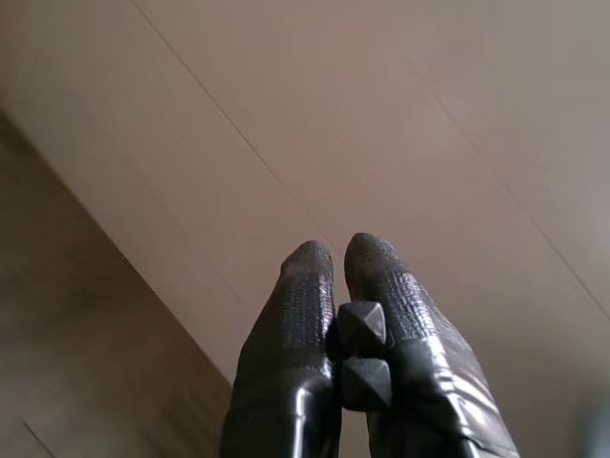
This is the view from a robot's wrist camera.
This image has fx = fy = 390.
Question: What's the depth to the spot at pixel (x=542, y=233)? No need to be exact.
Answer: I'd estimate 45 cm.

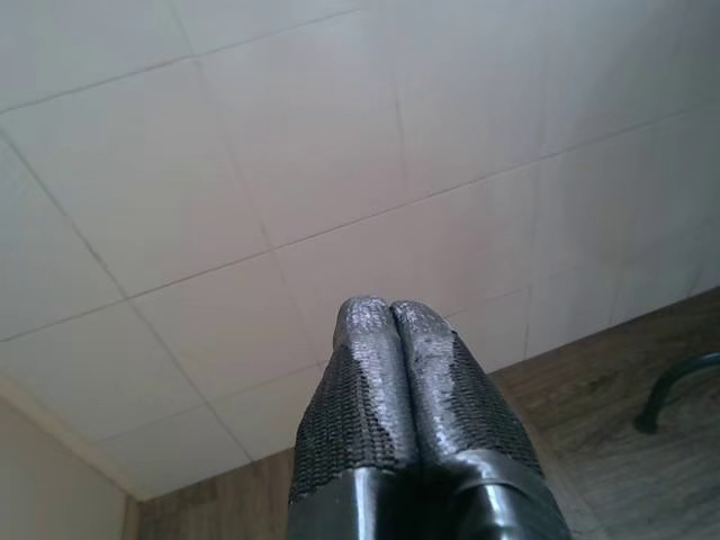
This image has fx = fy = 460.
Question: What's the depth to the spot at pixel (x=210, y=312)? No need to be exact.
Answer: I'd estimate 62 cm.

